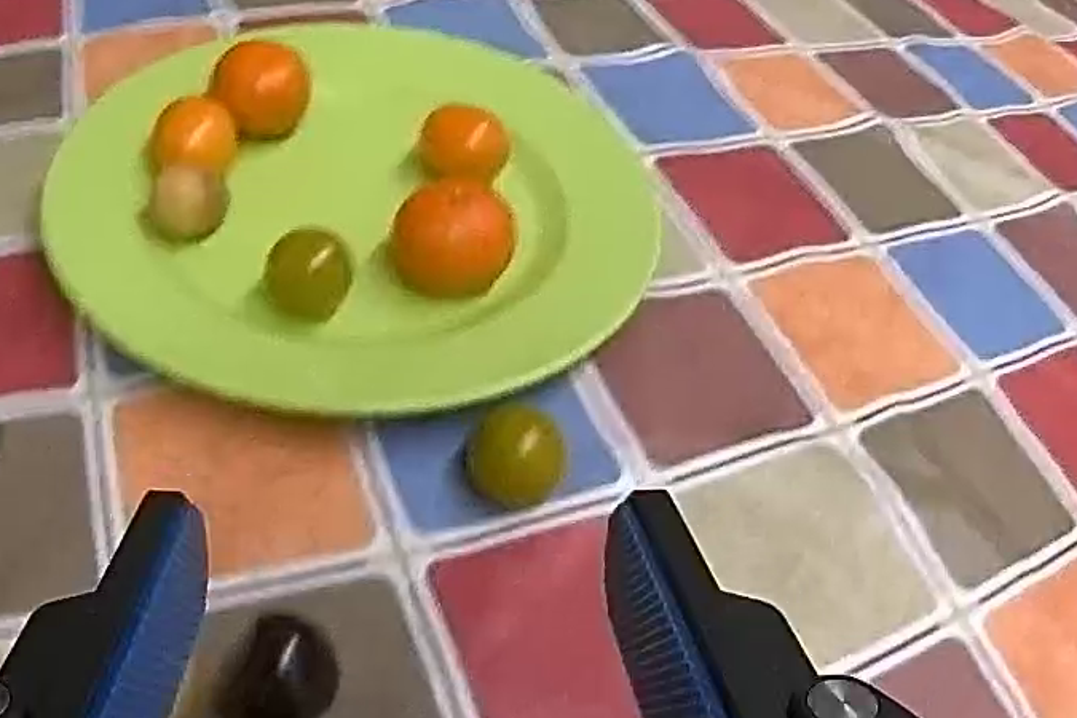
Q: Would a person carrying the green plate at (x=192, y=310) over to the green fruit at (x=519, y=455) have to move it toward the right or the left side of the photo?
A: right
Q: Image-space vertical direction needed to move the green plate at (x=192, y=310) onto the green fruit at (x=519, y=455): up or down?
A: down
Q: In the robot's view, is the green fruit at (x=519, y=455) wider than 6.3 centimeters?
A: No.
